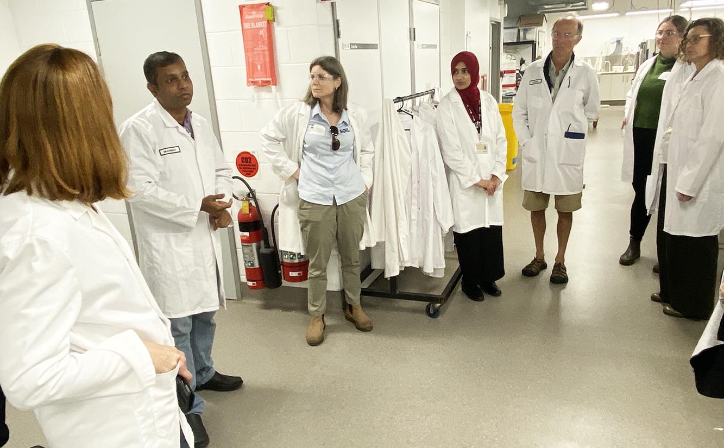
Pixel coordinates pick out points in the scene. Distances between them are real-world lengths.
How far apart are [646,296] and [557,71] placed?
163cm

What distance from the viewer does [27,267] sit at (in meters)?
0.95

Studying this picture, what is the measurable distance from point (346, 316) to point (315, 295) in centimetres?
31

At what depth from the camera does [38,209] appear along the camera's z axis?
3.31 feet

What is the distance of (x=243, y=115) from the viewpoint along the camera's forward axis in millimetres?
3396

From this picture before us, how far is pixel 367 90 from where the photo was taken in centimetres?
368

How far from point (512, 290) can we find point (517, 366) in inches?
38.8

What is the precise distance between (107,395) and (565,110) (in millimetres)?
3232

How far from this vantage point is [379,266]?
347 centimetres

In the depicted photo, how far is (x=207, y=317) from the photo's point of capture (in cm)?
244

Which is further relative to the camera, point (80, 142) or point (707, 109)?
point (707, 109)

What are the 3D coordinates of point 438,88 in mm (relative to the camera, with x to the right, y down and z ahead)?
(503, -891, 3417)

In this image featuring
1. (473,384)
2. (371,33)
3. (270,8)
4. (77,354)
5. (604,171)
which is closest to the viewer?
(77,354)

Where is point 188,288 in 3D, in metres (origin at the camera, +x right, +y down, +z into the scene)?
(-0.74, 0.28, 2.25)

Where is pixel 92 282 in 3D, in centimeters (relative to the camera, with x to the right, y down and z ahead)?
(-54, 12, 106)

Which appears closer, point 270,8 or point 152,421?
point 152,421

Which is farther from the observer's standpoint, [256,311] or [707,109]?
[256,311]

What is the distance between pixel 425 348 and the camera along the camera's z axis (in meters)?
2.93

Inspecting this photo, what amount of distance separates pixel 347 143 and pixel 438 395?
1.43 metres

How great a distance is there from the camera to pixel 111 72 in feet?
11.6

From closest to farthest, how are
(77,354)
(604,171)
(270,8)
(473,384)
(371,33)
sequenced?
(77,354), (473,384), (270,8), (371,33), (604,171)

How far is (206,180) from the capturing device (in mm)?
2304

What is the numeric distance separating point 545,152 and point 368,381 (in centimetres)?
203
